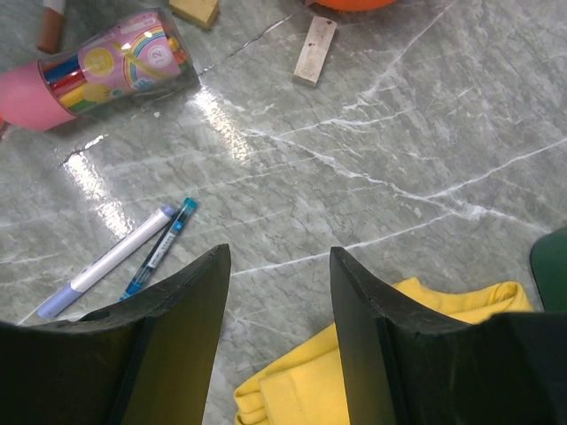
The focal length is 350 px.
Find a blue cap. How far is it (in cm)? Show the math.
Location: (66, 296)
Opposite edges: (40, 316), (74, 289)
Size in pixels = sqrt((74 - 40)**2 + (316 - 289)**2) = 43 px
Physical size ~ 3.0 cm
Distance from the camera = focal length * physical size / size in pixels = 350 * 3.0 / 43 = 24.4 cm
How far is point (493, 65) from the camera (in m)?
0.313
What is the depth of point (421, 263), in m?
0.299
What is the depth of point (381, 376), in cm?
6.3
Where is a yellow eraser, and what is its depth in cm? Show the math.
Location: (201, 17)
Opposite edges: (177, 14), (216, 14)
Size in pixels = 216 - 177 = 39 px
Physical size ~ 3.1 cm
Distance from the camera = focal length * physical size / size in pixels = 350 * 3.1 / 39 = 27.8 cm
